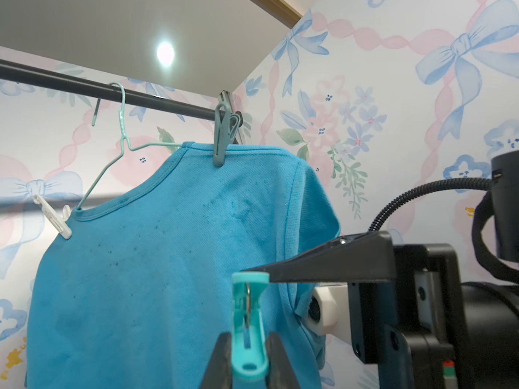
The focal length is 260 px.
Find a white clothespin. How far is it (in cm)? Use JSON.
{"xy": [62, 228], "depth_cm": 32.6}
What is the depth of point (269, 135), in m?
0.79
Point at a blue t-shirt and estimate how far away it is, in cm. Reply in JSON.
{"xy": [131, 314], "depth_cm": 28.3}
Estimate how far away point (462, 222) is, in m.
0.47
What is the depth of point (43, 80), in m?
0.29
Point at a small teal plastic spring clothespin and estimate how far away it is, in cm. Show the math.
Position in the image: (250, 361)
Endpoints: (231, 326), (263, 326)
Span in the image = 263 - 231 = 32 px
Real span ~ 1.1 cm
Depth = focal length * real span / span in the image = 260 * 1.1 / 32 = 8.9 cm
